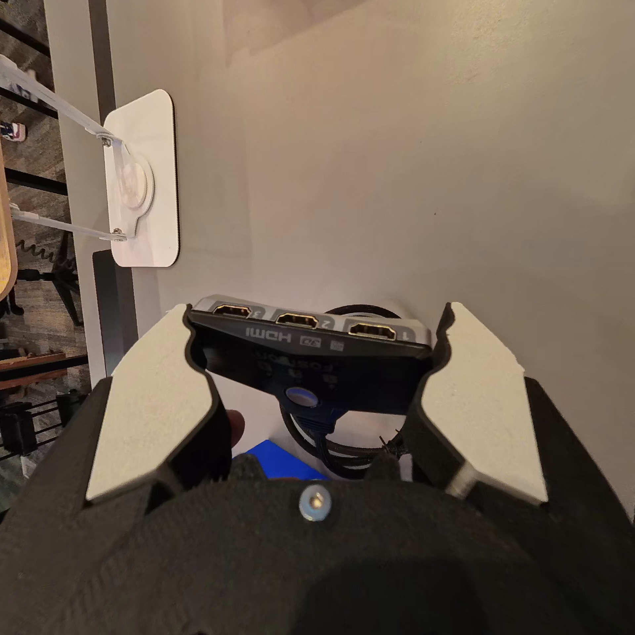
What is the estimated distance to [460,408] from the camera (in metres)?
0.07

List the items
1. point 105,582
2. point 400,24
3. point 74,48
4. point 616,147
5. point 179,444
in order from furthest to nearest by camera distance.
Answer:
1. point 74,48
2. point 400,24
3. point 616,147
4. point 179,444
5. point 105,582

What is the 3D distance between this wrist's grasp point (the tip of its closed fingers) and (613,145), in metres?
0.21

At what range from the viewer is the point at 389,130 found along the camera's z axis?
227 millimetres

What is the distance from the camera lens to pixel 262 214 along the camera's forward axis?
0.30 m

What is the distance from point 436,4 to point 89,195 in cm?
54.8

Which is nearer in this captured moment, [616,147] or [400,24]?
[616,147]

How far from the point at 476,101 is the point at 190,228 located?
12.88 inches

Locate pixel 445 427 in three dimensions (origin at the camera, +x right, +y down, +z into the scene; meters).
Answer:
(0.031, 0.027, 0.065)

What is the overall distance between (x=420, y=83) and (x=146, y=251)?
39.2 centimetres

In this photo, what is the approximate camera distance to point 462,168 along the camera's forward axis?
20.5cm

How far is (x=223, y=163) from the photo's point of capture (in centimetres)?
31.4

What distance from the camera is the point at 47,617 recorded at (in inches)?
1.57

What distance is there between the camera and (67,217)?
6.204 feet

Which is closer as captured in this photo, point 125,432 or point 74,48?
point 125,432

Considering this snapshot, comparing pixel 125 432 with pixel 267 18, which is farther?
pixel 267 18

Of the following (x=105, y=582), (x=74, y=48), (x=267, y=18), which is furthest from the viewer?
(x=74, y=48)

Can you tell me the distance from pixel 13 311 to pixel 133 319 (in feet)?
5.46

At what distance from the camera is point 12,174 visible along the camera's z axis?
137.7 centimetres

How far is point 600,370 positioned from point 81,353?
2.73 m

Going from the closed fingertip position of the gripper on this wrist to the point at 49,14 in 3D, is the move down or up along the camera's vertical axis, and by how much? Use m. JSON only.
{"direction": "up", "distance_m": 0.507}

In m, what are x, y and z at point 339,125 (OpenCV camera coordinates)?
(0.021, -0.177, 0.246)

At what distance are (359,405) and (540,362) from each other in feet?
0.57

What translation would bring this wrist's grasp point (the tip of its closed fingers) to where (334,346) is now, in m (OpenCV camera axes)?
(0.005, 0.020, -0.054)

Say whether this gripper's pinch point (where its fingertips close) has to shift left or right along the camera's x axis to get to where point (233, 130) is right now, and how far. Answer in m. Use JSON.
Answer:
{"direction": "left", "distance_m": 0.096}

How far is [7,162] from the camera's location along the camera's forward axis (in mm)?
2300

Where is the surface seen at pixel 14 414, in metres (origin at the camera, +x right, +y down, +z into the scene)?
(-1.854, 0.594, 1.630)
